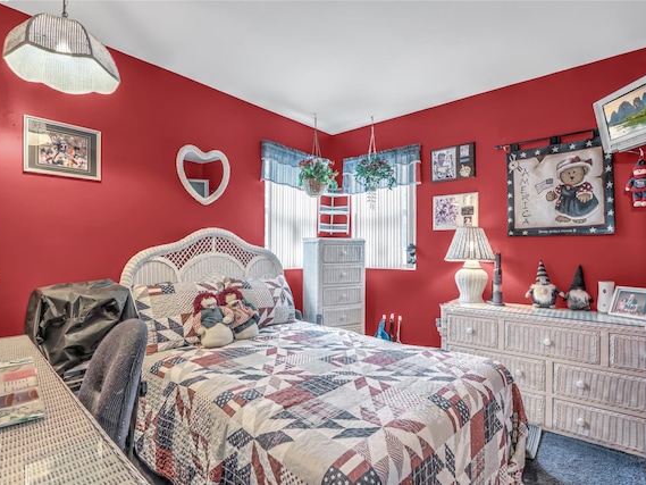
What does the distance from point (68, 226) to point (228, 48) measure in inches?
64.3

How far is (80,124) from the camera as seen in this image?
2282 millimetres

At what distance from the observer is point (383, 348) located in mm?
2198

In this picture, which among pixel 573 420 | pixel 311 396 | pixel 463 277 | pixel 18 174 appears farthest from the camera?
pixel 463 277

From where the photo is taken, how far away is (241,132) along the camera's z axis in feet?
10.8

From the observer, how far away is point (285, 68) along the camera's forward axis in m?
2.74

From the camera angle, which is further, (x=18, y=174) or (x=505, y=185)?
(x=505, y=185)

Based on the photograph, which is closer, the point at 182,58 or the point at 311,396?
the point at 311,396

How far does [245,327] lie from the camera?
7.86 ft

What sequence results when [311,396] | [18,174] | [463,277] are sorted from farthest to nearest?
[463,277], [18,174], [311,396]

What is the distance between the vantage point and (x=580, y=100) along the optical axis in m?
2.78

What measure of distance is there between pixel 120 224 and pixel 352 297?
2.26 meters

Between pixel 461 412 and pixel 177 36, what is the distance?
273 centimetres

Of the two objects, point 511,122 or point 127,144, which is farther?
point 511,122

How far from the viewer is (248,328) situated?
7.87ft

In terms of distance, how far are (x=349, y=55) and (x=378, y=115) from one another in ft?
4.01

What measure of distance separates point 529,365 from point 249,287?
2.15 m

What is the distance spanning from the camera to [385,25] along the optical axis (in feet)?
7.35

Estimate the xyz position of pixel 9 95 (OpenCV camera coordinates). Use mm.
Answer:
(-1853, -865, 1994)

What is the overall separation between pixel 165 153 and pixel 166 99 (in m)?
0.44

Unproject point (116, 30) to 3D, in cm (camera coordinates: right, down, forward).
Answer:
(-134, -138, 221)

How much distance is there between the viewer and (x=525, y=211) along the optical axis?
3015 mm

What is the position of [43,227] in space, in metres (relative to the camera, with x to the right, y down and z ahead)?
(-1.75, -0.09, 2.12)
